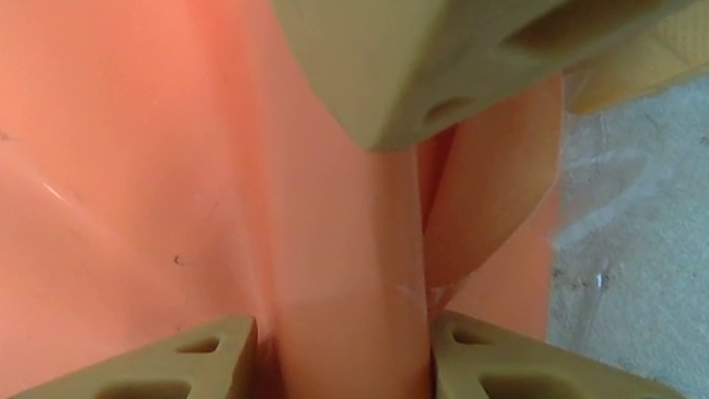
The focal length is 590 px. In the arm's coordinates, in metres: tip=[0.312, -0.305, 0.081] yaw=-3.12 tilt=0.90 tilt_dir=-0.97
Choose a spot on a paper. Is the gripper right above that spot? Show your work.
Paper: at (81, 143)
Spot straight below the gripper: (333, 335)
Offset right in the picture ≈ -0.051 m
Offset up in the picture ≈ 0.034 m
Picture right, in the arm's axes = (cos(yaw), sin(yaw)) = (cos(-3.12), sin(-3.12)) = (-1.000, -0.022)
Picture up, in the arm's axes = (-sin(yaw), cos(yaw)) = (0.022, -1.000)
Move = offset right × picture right + offset up × picture up = -0.051 × (-1.000, -0.022) + 0.034 × (0.022, -1.000) = (0.052, -0.033) m
Goal = tip + move = (0.312, -0.305) + (0.052, -0.033) = (0.364, -0.338) m
Length of the move = √(0.052² + (-0.033)²) = 0.062 m
Lined up (within 0.02 m)? 0.062 ≥ 0.02, so no
